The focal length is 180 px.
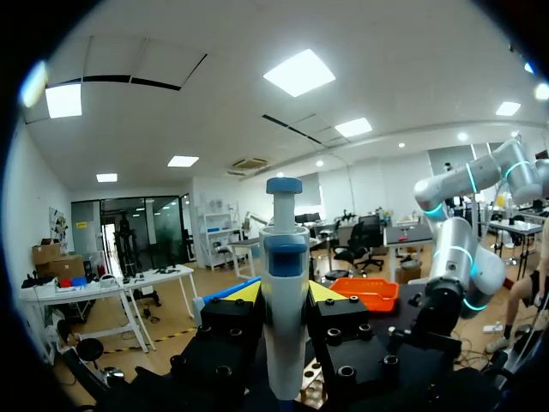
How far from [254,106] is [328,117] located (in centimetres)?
122.0

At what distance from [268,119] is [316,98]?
808 millimetres

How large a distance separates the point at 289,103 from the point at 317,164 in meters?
3.062

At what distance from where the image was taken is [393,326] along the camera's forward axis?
1.491 ft

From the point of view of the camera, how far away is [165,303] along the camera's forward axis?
89.82 inches

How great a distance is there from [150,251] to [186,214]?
1884 mm

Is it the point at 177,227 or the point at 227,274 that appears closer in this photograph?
the point at 227,274

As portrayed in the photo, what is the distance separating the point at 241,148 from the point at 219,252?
103.58 inches

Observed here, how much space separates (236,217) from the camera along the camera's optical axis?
5.548m

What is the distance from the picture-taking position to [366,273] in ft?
9.154

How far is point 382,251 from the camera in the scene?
364.1 cm

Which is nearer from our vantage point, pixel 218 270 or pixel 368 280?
pixel 368 280

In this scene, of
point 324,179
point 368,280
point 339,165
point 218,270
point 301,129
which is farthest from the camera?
point 324,179

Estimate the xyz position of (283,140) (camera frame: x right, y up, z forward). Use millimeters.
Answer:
(10, 1461, 3391)

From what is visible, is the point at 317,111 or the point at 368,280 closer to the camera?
the point at 368,280

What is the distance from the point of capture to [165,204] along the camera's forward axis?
5.155 meters

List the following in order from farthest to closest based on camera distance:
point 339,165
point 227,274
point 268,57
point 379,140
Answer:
point 339,165, point 227,274, point 379,140, point 268,57

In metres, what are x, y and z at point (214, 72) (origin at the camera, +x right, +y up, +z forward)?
(-0.679, 1.415, 1.311)

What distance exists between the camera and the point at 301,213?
652.0 centimetres

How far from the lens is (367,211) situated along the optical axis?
505.6 centimetres

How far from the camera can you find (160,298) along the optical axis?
8.127 feet

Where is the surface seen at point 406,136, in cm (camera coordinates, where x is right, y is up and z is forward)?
(269.8, 170.1, 306.3)

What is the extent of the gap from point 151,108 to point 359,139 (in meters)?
3.912
